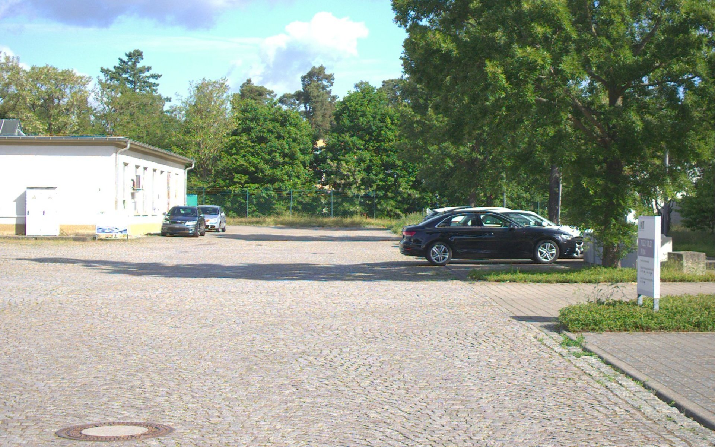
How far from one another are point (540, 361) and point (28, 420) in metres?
5.52

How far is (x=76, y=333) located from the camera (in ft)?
51.3

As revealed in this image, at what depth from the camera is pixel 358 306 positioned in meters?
19.9

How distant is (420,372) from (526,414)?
2467mm

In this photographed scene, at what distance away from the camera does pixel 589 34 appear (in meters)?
23.5

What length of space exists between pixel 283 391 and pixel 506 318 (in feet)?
25.4

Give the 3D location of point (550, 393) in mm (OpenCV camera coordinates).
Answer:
(1642, 1453, 10724)

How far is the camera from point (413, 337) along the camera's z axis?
49.5ft

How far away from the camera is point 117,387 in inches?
433

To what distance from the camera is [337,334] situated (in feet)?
50.5

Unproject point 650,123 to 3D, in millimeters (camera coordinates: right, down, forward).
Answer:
(5609, -1811, 24265)

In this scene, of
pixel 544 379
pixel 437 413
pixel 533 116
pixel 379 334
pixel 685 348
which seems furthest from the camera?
pixel 533 116

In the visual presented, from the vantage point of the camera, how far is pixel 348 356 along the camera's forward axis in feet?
43.6

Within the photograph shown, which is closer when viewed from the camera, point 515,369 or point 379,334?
point 515,369

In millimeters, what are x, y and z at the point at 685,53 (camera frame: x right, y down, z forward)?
(6027, -2992, 23285)

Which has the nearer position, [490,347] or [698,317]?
[490,347]

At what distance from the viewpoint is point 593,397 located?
10.5 m

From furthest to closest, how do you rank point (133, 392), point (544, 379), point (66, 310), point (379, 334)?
point (66, 310) > point (379, 334) > point (544, 379) > point (133, 392)

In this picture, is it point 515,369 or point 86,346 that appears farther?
point 86,346

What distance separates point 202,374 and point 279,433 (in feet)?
10.1

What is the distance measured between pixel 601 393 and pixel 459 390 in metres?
1.19

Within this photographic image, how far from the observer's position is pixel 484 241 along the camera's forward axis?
33375mm

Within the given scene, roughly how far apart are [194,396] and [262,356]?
2802mm
